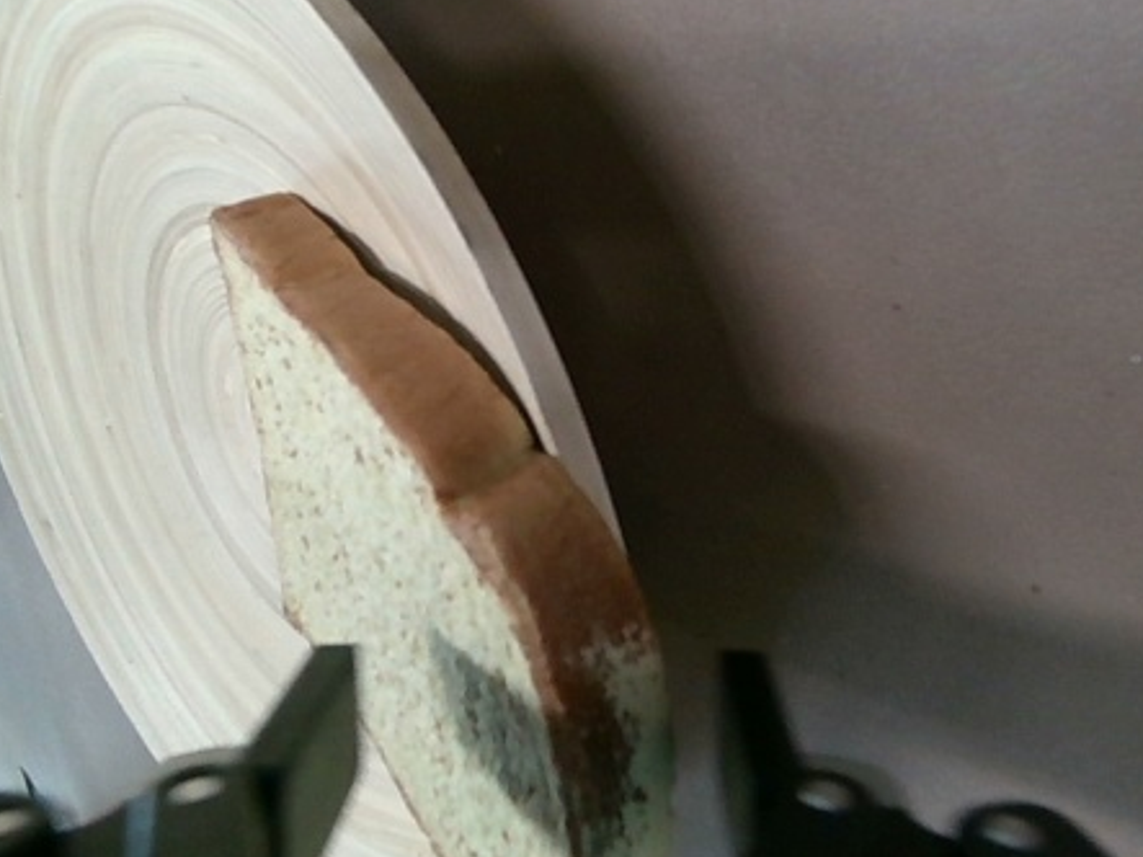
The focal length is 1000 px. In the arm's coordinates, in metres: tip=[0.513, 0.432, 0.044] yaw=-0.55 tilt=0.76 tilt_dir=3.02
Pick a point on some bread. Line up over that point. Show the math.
Bread: pixel (470, 615)
Spot straight below the gripper: (541, 698)
Gap right in the picture: about 0.002 m
Gap up in the picture: about 0.028 m
Picture right, in the arm's axes = (cos(yaw), sin(yaw)) = (cos(-0.55), sin(-0.55)) = (0.853, -0.523)
Picture up, in the arm's axes = (-sin(yaw), cos(yaw)) = (0.523, 0.853)
Move = gap right * picture right + gap up * picture up = 0.002 * (0.853, -0.523) + 0.028 * (0.523, 0.853) = (0.016, 0.023) m
Target = tip + move = (0.513, 0.432) + (0.016, 0.023) = (0.529, 0.455) m
Distance to move = sqrt(0.016^2 + 0.023^2) = 0.028 m
Lined up already (within 0.02 m)? 0.028 >= 0.02, so no
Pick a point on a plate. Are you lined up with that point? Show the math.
Plate: pixel (114, 200)
Spot straight below the gripper: (541, 698)
Gap right in the picture: about -0.184 m
Gap up in the picture: about 0.047 m
Picture right, in the arm's axes = (cos(yaw), sin(yaw)) = (cos(-0.55), sin(-0.55)) = (0.853, -0.523)
Picture up, in the arm's axes = (-sin(yaw), cos(yaw)) = (0.523, 0.853)
Move = gap right * picture right + gap up * picture up = -0.184 * (0.853, -0.523) + 0.047 * (0.523, 0.853) = (-0.132, 0.136) m
Target = tip + move = (0.513, 0.432) + (-0.132, 0.136) = (0.381, 0.568) m
Distance to move = sqrt((-0.132)^2 + 0.136^2) = 0.190 m
Lined up (within 0.02 m)? 0.190 >= 0.02, so no
